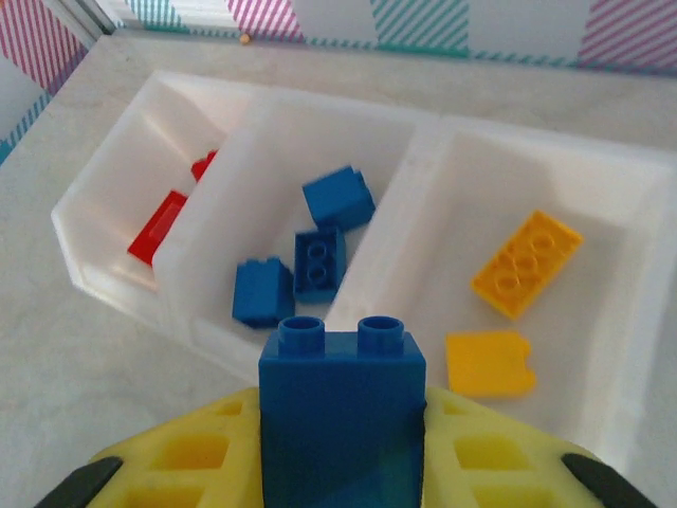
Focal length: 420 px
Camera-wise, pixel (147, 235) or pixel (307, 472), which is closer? pixel (307, 472)
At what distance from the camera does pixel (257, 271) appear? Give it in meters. 0.281 m
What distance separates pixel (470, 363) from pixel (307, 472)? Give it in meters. 0.162 m
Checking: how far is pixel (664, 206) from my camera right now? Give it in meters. 0.183 m
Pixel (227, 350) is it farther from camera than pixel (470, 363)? yes
